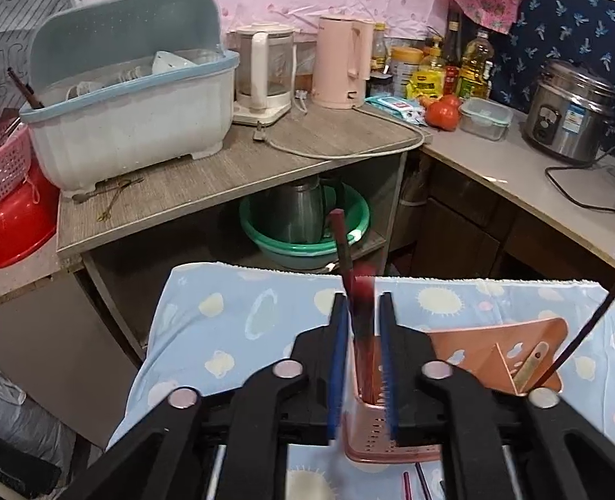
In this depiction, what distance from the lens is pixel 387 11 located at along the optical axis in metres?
0.916

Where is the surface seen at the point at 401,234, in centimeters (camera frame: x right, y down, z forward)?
(30.0, -4.7, 108.6)

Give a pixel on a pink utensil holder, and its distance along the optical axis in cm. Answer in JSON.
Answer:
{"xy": [498, 354], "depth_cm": 25.0}

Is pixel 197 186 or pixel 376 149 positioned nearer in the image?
pixel 197 186

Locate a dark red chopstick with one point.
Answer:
[349,275]

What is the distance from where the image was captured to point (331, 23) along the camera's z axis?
2.356 ft

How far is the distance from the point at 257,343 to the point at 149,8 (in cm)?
62.6

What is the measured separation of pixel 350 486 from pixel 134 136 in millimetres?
567

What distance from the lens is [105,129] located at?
46.5cm

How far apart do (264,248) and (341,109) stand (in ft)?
1.329

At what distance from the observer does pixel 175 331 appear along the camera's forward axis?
0.400 m

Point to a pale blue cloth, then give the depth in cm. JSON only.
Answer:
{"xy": [228, 331], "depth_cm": 40.4}

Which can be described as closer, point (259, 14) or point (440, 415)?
point (440, 415)

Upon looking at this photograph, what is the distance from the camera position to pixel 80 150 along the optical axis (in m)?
0.460

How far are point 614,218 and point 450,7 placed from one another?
91.0cm

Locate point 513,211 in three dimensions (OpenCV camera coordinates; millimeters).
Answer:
(497, -86, 730)

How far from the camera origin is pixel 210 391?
1.135 feet

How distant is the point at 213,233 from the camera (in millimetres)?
962

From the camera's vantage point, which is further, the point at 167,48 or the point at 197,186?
the point at 167,48

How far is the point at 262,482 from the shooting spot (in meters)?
0.045
